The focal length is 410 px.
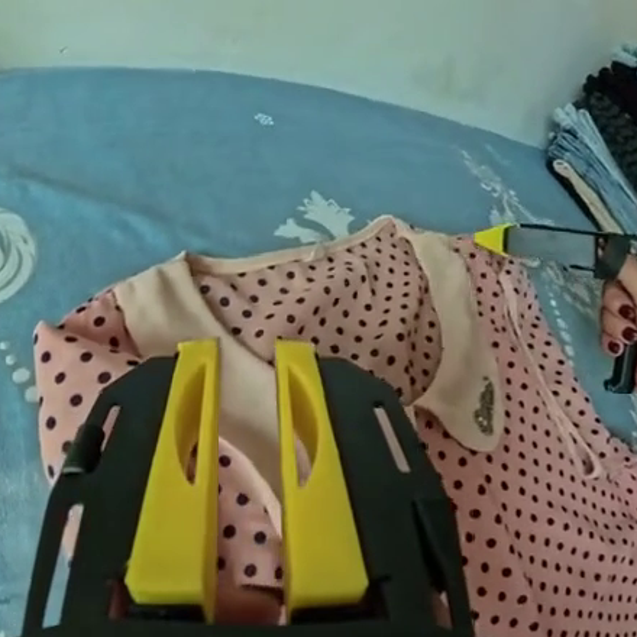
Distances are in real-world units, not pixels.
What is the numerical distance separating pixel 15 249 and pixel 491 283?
389 millimetres

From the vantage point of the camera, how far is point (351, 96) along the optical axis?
0.548 m

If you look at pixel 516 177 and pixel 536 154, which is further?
pixel 536 154

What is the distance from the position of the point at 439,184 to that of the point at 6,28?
1.766 feet

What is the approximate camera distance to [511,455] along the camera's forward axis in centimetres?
27.5

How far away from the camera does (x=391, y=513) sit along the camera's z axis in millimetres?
73

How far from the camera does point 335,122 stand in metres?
0.473

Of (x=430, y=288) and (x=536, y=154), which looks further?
(x=536, y=154)

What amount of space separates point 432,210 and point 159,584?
440 mm

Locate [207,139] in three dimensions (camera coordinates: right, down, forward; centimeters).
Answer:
(-9.8, -17.0, 35.4)

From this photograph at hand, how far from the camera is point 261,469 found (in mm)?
190

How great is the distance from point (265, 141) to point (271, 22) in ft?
0.699

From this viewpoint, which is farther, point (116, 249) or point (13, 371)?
point (116, 249)

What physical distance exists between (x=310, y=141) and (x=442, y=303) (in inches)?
8.74

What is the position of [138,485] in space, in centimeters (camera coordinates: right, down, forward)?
(-3.4, 3.2, 6.9)

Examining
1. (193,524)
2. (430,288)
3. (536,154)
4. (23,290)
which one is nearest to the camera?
(193,524)

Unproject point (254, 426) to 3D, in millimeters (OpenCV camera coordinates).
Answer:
(-33, 55, 204)

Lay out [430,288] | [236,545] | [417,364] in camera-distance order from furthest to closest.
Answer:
1. [430,288]
2. [417,364]
3. [236,545]

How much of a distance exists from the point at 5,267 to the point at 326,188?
27.9cm

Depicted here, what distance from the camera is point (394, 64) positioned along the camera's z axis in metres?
0.573

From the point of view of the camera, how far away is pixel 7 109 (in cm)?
29.1

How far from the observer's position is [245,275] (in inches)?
10.76

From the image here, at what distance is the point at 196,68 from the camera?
443mm
